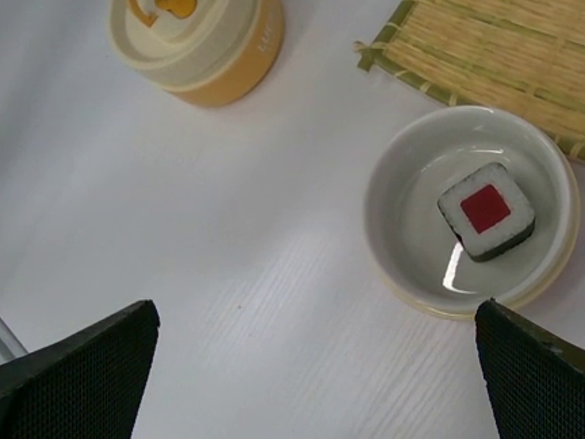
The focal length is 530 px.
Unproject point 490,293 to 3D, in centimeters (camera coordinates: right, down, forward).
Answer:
(11.2, 4.2, 29.2)

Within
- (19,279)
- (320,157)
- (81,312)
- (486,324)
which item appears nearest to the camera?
(486,324)

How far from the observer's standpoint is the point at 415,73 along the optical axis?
0.340m

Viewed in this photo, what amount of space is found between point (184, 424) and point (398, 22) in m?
0.318

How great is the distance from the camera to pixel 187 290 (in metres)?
0.408

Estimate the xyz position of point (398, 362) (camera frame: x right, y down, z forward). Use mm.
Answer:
(66, 88, 321)

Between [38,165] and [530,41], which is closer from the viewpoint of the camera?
[530,41]

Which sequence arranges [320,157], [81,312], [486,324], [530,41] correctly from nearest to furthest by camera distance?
[486,324] < [530,41] < [320,157] < [81,312]

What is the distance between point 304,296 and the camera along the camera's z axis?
14.22 inches

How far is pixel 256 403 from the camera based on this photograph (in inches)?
14.22

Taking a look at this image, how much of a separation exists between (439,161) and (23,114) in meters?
0.430

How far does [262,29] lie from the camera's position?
15.14 inches

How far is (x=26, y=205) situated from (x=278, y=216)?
276 millimetres

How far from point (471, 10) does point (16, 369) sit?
1.103ft

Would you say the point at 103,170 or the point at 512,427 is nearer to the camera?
the point at 512,427

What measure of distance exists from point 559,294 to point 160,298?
0.935 ft

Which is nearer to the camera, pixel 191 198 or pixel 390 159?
pixel 390 159

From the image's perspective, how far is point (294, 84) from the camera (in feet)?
1.315

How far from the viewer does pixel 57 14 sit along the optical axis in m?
0.555

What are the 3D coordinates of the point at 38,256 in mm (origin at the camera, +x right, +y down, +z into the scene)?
(-230, 34, 495)

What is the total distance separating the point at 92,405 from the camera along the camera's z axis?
0.356ft

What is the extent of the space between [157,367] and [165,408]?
0.031 meters

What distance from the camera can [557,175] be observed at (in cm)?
25.3
